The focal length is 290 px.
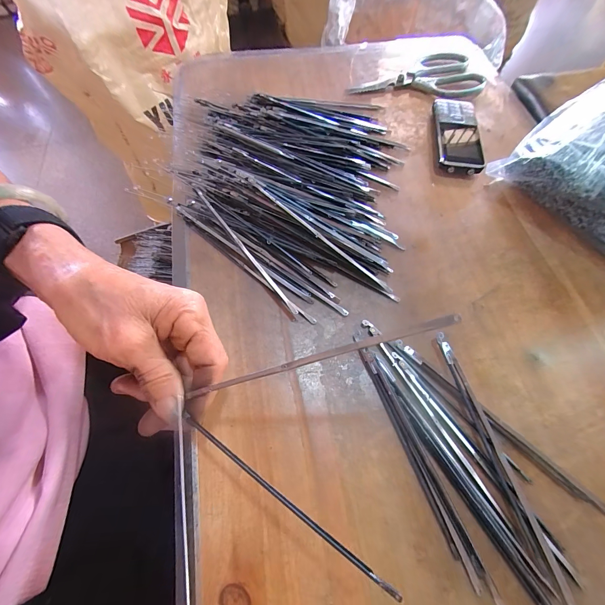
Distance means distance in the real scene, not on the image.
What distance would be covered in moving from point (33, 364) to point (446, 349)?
362mm

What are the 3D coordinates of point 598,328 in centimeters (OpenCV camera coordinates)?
(28.1, 2.5, 27.7)

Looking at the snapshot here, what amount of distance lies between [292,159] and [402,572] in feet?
1.253

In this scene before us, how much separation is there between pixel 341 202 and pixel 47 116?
2.355m

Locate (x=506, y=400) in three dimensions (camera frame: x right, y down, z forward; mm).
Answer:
(171, 82, 245)

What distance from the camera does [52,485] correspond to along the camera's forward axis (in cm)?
23.7

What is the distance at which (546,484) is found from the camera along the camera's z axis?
221 millimetres

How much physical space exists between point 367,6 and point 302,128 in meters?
0.546

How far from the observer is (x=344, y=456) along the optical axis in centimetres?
22.5

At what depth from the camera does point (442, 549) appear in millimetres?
203

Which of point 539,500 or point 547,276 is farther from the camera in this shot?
point 547,276

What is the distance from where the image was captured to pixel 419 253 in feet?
1.007

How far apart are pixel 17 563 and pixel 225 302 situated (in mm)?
240

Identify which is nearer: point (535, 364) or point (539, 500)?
point (539, 500)

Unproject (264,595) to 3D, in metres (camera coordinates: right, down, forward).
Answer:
(-0.025, 0.191, 0.191)

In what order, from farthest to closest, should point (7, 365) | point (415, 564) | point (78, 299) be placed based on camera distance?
1. point (7, 365)
2. point (415, 564)
3. point (78, 299)

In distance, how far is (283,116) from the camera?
0.363 meters

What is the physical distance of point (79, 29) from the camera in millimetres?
482

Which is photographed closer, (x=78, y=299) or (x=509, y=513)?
(x=78, y=299)

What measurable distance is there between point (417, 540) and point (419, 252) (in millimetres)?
246

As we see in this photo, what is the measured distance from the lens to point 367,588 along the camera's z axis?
19.3 centimetres

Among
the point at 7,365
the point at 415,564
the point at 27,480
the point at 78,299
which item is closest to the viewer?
the point at 78,299

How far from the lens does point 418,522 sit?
20.8cm
